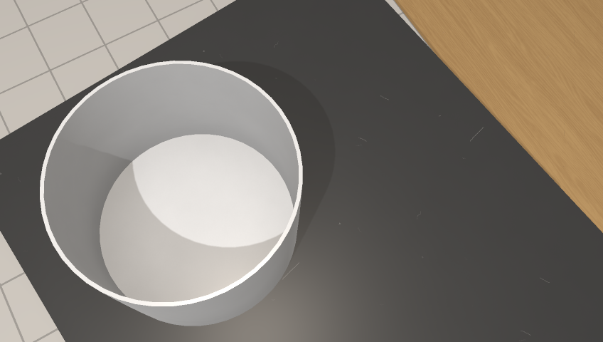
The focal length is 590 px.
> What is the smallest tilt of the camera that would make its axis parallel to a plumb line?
21°
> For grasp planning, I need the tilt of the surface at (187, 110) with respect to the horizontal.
89°
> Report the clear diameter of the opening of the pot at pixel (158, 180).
15 cm
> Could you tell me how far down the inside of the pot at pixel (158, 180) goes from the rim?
11 cm
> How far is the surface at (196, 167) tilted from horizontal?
0°
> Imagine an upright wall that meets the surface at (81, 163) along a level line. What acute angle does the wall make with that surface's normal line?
90°
